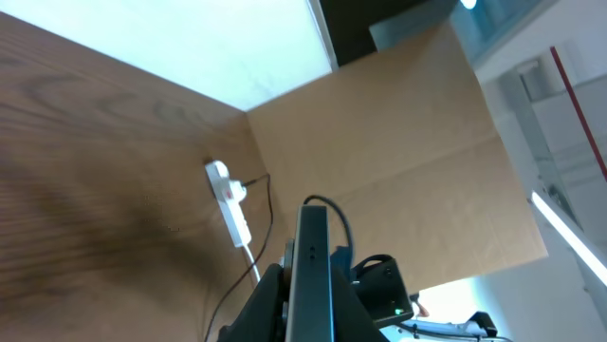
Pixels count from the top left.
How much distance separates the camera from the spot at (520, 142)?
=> About 117.5 in.
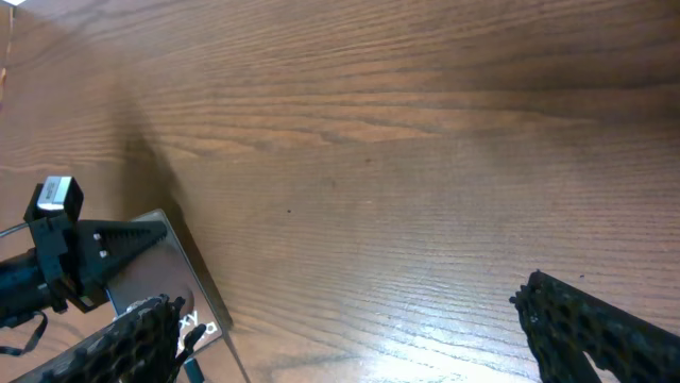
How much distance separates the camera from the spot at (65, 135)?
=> About 21.5 in.
